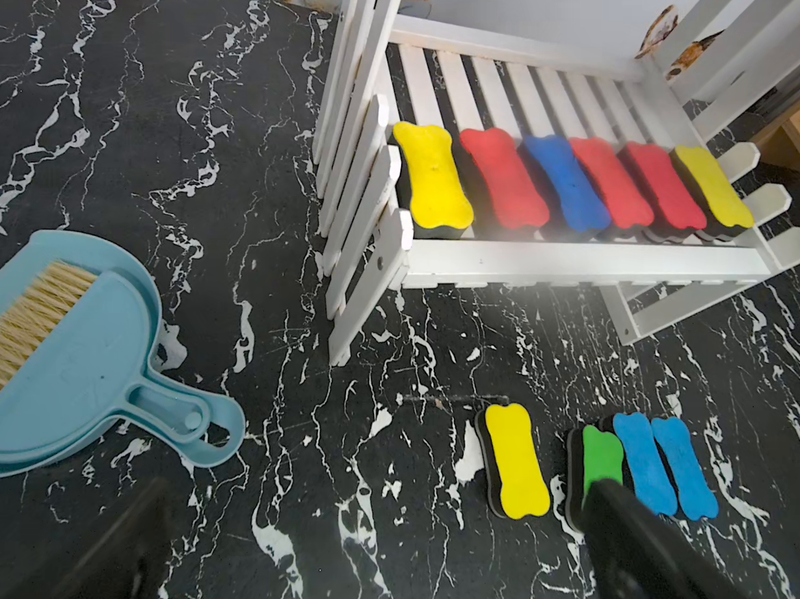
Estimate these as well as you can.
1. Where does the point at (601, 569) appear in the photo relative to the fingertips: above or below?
The point at (601, 569) appears below the fingertips in the photo.
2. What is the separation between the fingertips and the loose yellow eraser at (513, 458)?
Close to 25.5 cm.
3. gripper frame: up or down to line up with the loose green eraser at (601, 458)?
Go down.
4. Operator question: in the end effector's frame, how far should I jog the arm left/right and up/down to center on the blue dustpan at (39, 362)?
Move the gripper 21.0 cm left and 8.8 cm down.
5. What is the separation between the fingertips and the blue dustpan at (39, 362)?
Close to 27.3 cm.
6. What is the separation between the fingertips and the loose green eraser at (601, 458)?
Close to 30.6 cm.
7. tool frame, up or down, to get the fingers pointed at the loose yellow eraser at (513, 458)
Move down.
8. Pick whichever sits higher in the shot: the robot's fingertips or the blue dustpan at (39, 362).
The blue dustpan at (39, 362) is higher in the shot.
